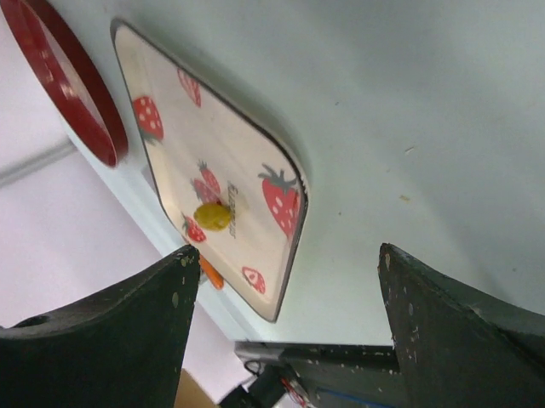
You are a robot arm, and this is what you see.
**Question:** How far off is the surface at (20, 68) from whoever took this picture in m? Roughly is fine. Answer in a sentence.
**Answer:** The z-distance from the camera to the surface at (20, 68) is 0.73 m.

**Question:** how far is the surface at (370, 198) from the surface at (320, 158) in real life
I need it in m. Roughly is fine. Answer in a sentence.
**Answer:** Measured point to point, the surface at (320, 158) and the surface at (370, 198) are 0.04 m apart.

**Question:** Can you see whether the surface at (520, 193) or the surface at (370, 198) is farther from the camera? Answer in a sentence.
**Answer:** Of the pair the surface at (520, 193) and the surface at (370, 198), the one farther out is the surface at (370, 198).

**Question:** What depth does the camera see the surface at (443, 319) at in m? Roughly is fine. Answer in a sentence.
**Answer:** Along the camera's viewing axis, the surface at (443, 319) is 0.08 m out.

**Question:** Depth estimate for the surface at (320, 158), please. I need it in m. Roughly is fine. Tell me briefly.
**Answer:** The surface at (320, 158) is at a depth of 0.25 m.

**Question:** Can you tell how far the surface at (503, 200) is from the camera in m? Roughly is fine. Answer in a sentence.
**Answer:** Measured from the camera, the surface at (503, 200) is 0.17 m away.

